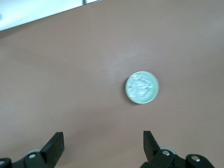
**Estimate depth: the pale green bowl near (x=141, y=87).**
It's about 59.2 cm away.

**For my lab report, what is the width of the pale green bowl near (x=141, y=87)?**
Best guess: 14.5 cm.

